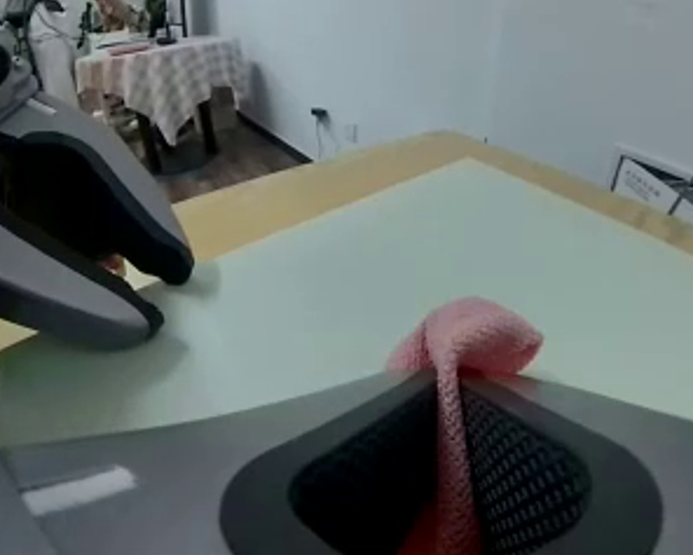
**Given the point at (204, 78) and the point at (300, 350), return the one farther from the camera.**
the point at (204, 78)

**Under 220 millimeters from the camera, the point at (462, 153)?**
no

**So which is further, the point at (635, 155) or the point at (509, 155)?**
the point at (635, 155)

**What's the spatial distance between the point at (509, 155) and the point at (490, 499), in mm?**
426 millimeters

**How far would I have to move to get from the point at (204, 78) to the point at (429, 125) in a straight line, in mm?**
1386 millimeters

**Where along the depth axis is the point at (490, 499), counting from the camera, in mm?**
88 millimeters

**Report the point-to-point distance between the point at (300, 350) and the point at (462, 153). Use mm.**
369 millimeters

